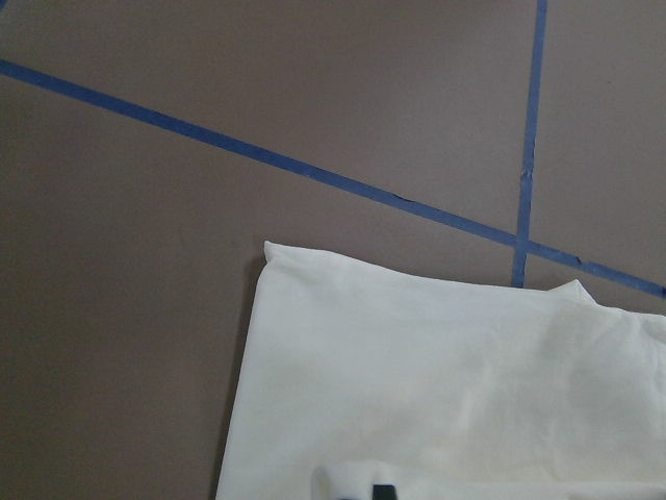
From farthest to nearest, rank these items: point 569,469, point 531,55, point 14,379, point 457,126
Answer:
point 531,55 > point 457,126 > point 569,469 > point 14,379

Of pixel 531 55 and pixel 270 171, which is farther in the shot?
pixel 531 55

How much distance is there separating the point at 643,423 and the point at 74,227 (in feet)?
1.301

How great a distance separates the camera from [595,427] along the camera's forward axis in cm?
32.5

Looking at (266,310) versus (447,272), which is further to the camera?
(447,272)

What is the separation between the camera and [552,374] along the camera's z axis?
0.329 metres

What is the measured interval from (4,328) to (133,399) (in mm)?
80

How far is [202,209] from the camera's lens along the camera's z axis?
31.2 centimetres

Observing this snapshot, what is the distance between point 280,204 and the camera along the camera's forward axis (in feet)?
1.071

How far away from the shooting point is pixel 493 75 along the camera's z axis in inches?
16.09

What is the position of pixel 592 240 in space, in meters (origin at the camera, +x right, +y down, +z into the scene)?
(0.203, -0.010, 0.380)

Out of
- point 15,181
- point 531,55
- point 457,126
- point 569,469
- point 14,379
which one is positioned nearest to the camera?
point 14,379

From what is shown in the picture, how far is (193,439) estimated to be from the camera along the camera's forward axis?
0.270 meters

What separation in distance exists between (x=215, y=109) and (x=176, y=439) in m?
0.214

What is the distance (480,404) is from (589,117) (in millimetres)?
274

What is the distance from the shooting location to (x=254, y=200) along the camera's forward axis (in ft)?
1.059

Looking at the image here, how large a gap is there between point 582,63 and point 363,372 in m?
0.352

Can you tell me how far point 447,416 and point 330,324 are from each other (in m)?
0.094

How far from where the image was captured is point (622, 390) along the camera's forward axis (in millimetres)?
338

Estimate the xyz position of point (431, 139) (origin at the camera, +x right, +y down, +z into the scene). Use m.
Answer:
(0.075, -0.088, 0.373)

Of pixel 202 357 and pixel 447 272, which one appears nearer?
pixel 202 357

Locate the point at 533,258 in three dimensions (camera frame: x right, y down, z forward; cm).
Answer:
(14.9, 0.5, 36.1)

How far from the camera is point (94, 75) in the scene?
324mm
